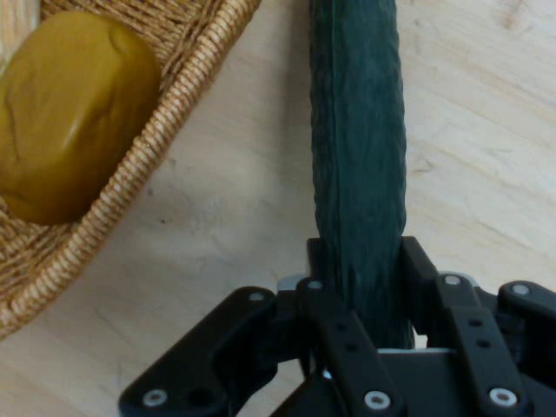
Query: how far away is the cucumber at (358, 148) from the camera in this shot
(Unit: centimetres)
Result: Looking through the camera, the cucumber at (358, 148) is about 18.1 centimetres away.
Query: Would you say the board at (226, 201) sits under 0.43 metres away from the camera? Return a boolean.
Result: True
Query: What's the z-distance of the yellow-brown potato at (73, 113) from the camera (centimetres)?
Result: The camera sees the yellow-brown potato at (73, 113) at a depth of 20.3 centimetres.
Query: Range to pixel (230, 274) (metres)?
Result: The estimated depth of pixel (230, 274) from the camera is 0.255 metres.
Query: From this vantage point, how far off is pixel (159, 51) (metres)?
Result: From the viewpoint of this photo, pixel (159, 51) is 0.269 metres away.
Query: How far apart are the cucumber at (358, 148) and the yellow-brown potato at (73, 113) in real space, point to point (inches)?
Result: The distance from the cucumber at (358, 148) to the yellow-brown potato at (73, 113) is 4.3 inches.
